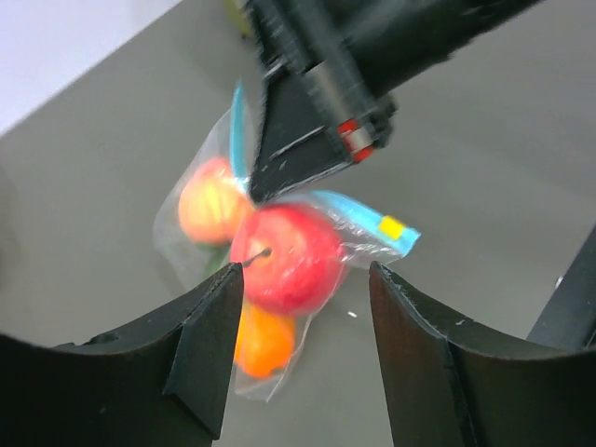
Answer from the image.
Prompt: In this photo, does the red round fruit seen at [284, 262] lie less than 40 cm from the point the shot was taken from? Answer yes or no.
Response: yes

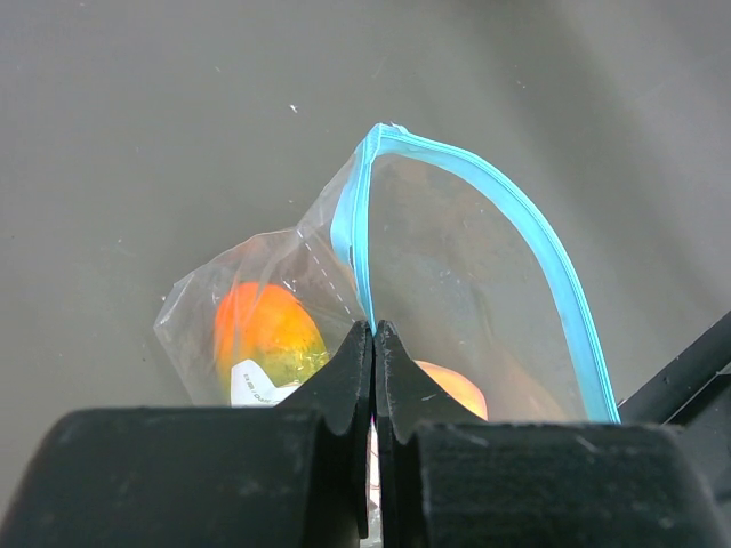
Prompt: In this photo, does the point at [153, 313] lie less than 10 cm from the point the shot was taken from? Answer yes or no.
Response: no

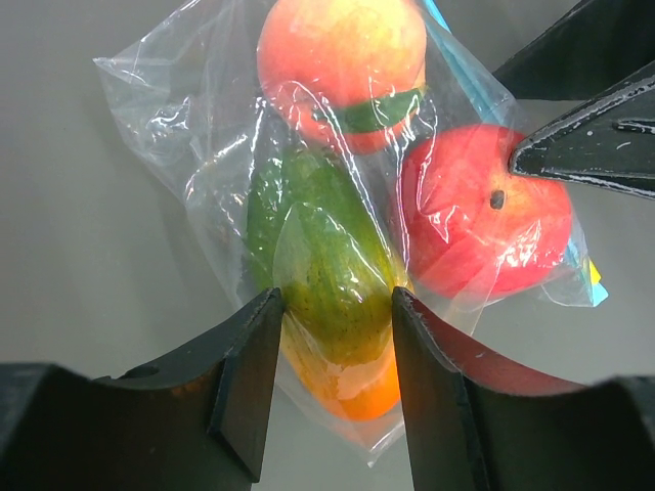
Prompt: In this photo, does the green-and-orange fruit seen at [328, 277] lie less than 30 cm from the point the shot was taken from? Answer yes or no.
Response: yes

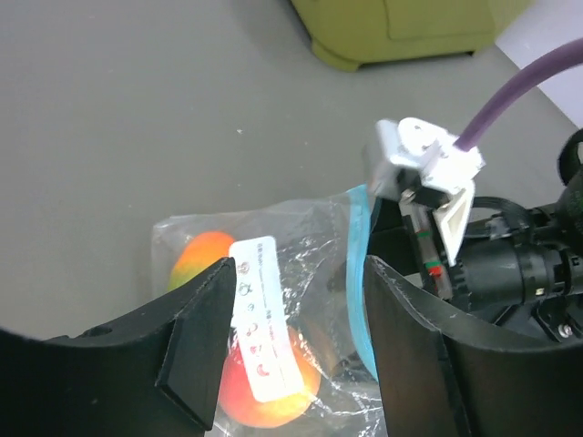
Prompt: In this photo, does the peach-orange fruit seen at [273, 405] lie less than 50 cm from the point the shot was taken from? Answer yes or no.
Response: yes

